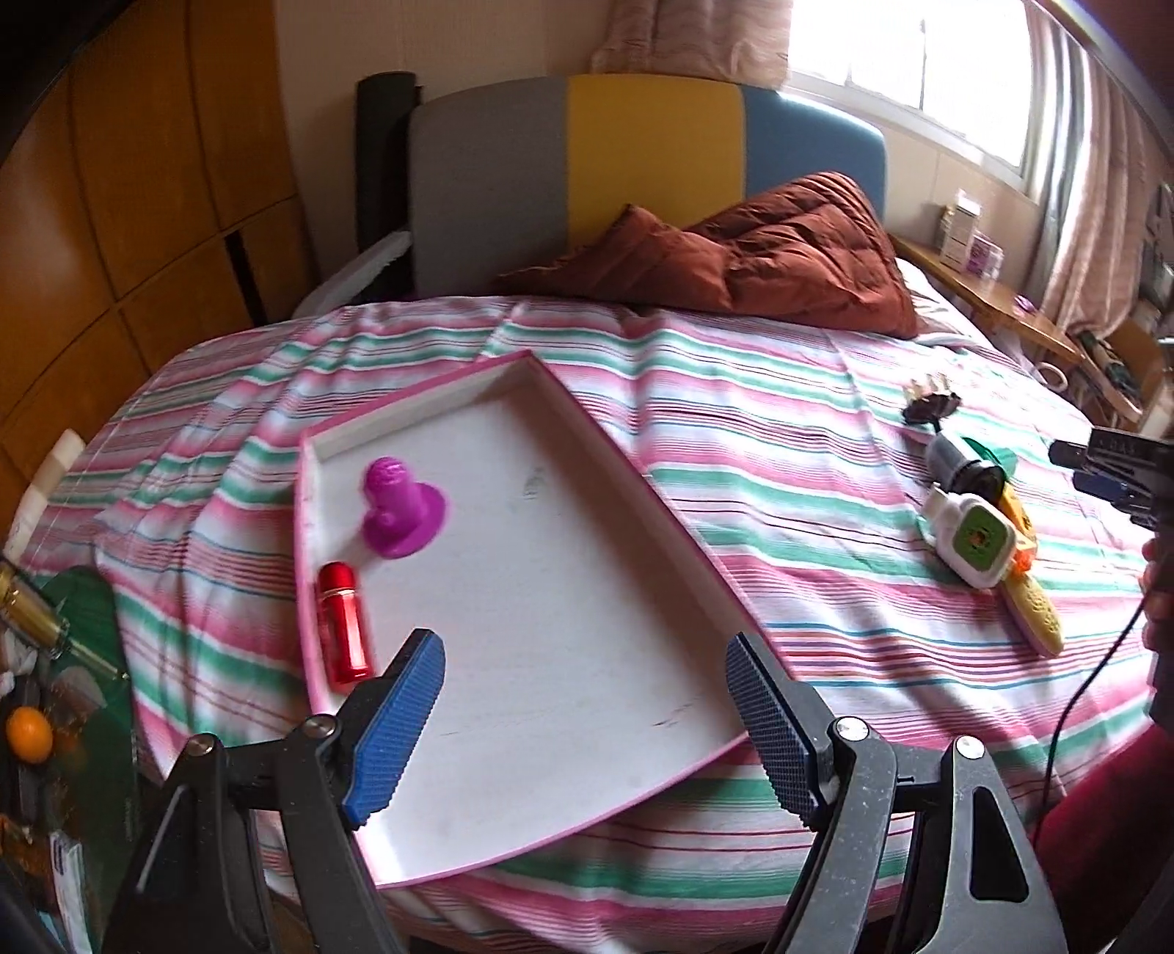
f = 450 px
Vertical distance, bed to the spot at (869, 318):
2.0 centimeters.
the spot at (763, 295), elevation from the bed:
3.3 centimeters.
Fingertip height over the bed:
7.8 centimeters.
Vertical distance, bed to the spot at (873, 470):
0.0 centimeters.
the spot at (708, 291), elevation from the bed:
3.5 centimeters.
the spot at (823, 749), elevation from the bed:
12.3 centimeters.
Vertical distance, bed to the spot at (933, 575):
0.0 centimeters.
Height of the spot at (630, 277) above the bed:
4.2 centimeters.
